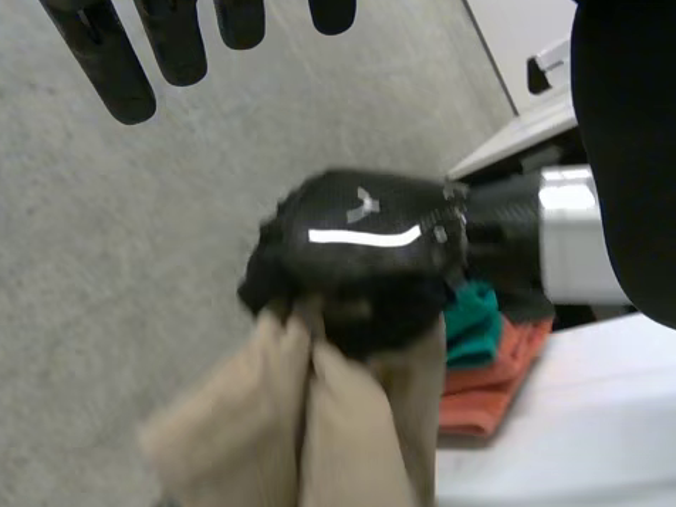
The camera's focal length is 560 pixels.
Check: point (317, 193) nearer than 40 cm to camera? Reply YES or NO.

YES

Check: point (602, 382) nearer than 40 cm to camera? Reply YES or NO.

NO

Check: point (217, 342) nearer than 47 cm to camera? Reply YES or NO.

NO

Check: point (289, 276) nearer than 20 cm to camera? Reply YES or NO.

NO

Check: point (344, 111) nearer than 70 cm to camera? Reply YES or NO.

NO

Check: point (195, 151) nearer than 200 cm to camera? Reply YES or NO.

YES

